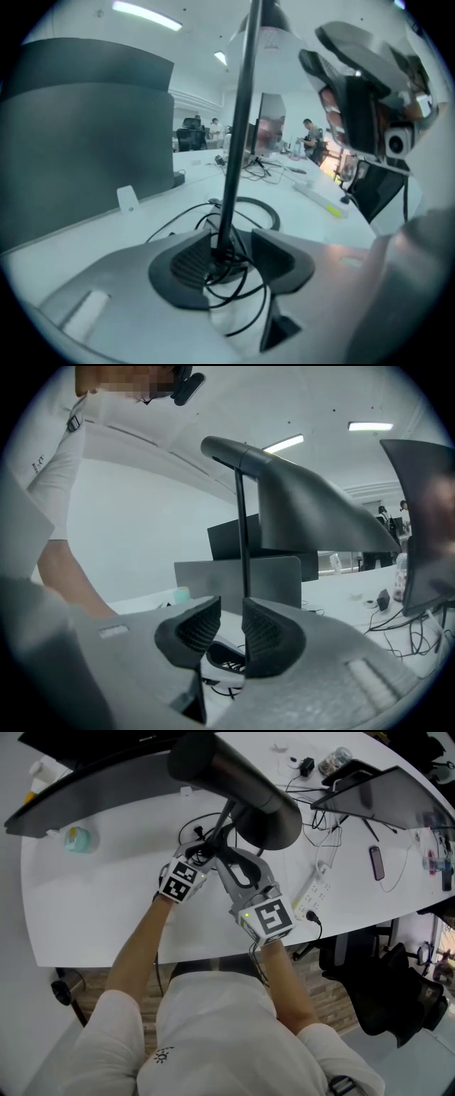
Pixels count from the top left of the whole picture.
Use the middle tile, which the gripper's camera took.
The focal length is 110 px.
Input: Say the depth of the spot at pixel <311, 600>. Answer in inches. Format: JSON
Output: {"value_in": 16.9}
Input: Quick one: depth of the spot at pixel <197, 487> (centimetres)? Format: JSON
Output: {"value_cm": 220.6}
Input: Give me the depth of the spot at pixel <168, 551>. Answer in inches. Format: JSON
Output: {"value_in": 54.4}
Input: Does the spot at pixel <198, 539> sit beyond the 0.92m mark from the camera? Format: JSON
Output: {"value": true}
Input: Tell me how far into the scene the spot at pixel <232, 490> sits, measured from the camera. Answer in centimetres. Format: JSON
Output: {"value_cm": 362.7}
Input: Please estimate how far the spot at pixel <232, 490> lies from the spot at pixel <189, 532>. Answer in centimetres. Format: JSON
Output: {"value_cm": 270.3}
